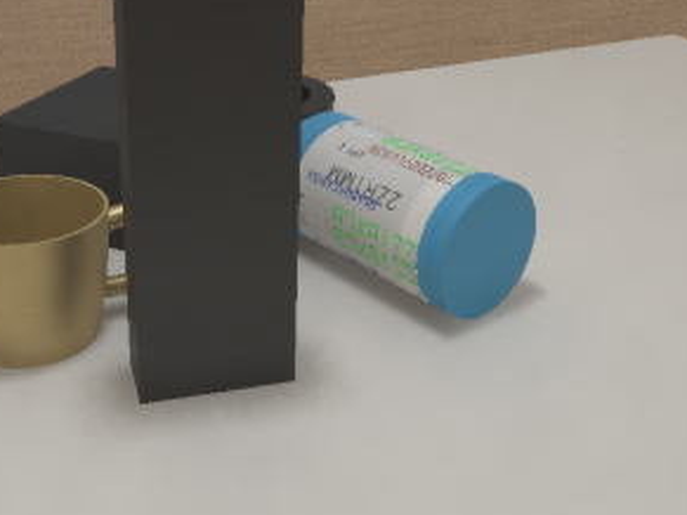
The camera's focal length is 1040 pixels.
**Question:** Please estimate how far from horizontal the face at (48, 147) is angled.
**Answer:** ~90°.

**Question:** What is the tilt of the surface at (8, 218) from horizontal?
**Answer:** ~86°.

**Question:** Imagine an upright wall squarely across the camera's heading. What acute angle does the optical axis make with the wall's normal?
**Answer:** ~27°.

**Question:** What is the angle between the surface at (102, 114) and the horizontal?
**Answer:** ~0°.

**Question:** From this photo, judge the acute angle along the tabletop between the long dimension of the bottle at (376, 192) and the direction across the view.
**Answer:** ~48°.

